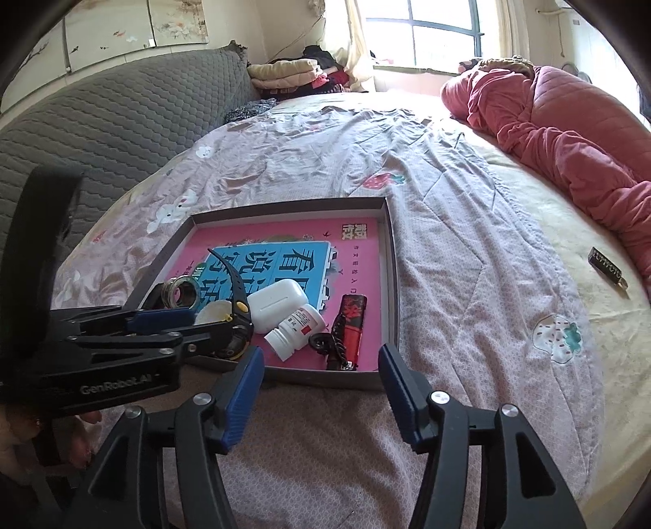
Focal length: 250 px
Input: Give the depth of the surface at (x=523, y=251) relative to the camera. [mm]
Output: 243 mm
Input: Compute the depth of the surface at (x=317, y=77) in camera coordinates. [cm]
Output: 135.1 cm
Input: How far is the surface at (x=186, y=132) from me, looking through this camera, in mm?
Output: 891 mm
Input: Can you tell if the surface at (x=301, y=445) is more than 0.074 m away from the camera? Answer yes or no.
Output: yes
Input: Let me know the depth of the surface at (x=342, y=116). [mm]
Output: 717 mm
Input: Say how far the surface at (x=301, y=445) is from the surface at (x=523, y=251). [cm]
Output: 33.1 cm
